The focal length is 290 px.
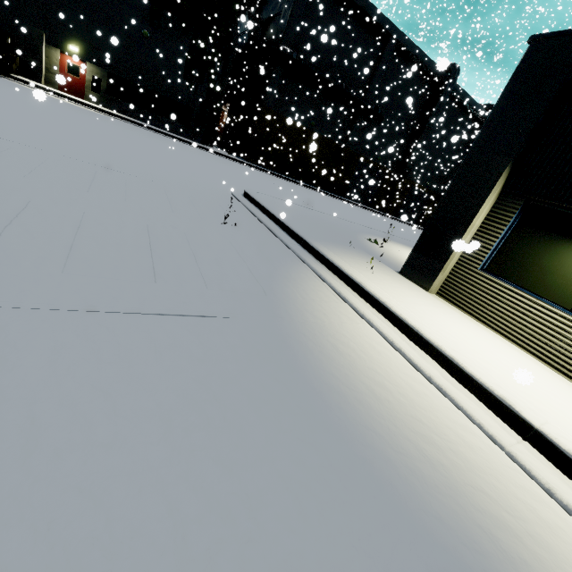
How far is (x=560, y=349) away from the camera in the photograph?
4.61 metres

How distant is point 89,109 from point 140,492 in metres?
24.8

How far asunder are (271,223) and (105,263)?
499 cm

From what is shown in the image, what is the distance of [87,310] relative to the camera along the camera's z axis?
7.88 ft

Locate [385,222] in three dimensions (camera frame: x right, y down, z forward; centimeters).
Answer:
(898, -568, 2577)

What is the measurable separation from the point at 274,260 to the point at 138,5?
25338 mm

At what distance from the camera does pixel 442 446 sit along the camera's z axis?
251cm

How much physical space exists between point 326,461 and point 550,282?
17.5 ft

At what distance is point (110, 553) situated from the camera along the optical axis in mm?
1193

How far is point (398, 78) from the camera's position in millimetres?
30062

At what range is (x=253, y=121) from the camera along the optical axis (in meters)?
28.5

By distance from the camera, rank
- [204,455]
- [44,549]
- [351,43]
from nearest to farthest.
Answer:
[44,549], [204,455], [351,43]

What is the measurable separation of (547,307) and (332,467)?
5.06m

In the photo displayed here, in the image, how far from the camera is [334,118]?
29.4 metres

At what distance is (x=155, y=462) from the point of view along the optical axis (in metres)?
1.57

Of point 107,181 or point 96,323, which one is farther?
point 107,181

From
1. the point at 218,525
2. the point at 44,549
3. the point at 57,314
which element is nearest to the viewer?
the point at 44,549

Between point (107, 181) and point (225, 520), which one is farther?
point (107, 181)

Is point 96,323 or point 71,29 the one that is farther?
point 71,29

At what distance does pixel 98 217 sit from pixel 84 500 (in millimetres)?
3869

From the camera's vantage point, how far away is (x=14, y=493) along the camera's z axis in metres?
1.25

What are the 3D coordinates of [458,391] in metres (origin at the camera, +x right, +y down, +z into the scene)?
(1.98, 1.22, 3.30)

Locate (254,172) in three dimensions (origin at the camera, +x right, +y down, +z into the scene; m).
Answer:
(-2.51, -9.01, 22.62)
